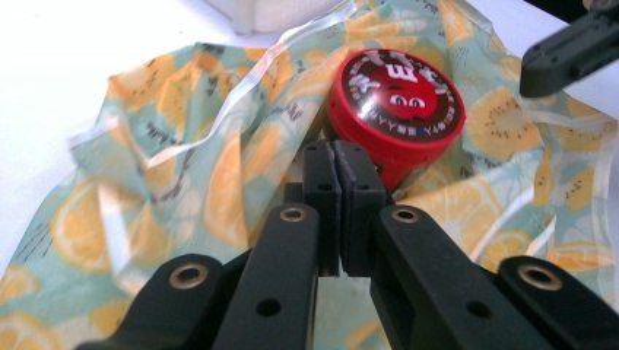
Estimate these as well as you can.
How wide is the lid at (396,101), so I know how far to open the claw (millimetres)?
approx. 60 mm
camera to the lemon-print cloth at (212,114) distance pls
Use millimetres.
approx. 163 mm
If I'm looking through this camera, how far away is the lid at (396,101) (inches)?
approx. 5.6 in
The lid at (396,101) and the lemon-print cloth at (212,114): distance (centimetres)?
approx. 9.2 cm
